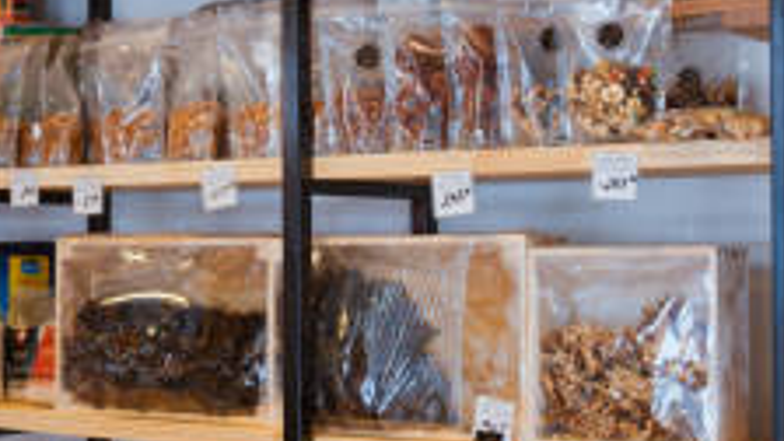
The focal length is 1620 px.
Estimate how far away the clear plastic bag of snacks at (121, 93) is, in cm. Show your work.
Edge pixels: (125, 24), (125, 165)
Actual size ≈ 24.9 cm
Size in pixels = 165 - 24 = 141 px
Distance = focal length * actual size / size in pixels = 1620 * 24.9 / 141 = 286.1 cm
